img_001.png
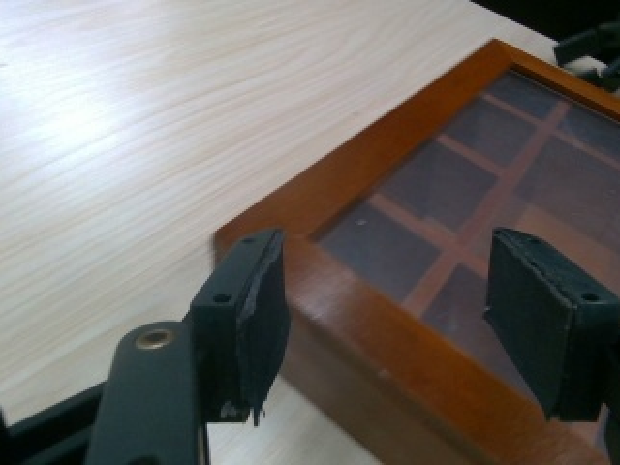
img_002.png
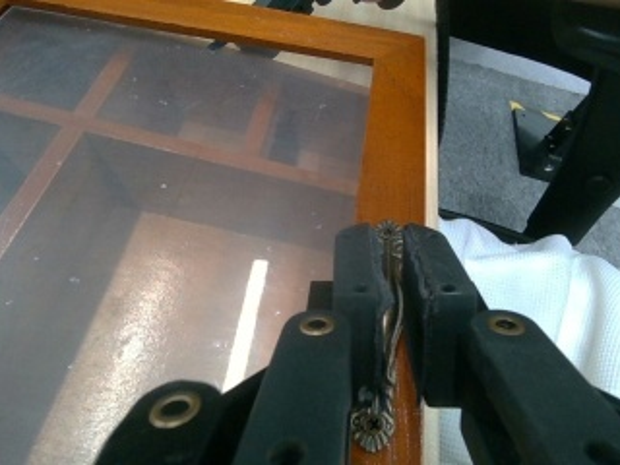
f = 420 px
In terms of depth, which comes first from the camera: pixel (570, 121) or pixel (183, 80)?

pixel (183, 80)

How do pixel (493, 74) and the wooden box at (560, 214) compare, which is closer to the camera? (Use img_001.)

the wooden box at (560, 214)

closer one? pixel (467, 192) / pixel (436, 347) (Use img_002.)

pixel (436, 347)

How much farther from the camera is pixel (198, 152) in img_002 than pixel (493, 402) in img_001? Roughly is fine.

6 centimetres

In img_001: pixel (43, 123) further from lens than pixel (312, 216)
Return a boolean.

true

